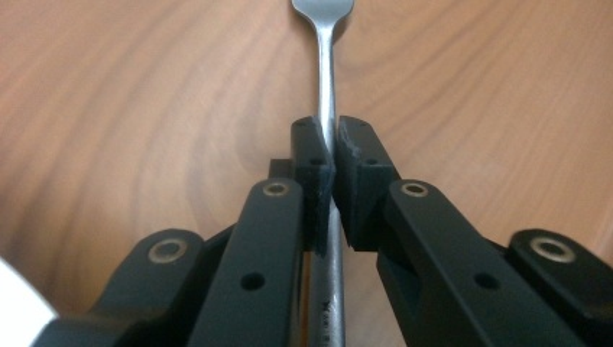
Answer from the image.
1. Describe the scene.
A black two-fingered gripper is positioned around a slim, shiny metal utensil over a brown wood-grain surface. The utensil's wider end is cut off at the top of the view. Part of a plain white object shows in the lower left corner.
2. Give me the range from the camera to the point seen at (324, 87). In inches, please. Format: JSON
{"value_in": 4.4}
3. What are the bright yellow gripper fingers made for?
The fingers are black, not yellow.
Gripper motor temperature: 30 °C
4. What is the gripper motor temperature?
30 °C
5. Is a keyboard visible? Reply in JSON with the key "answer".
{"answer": "no"}
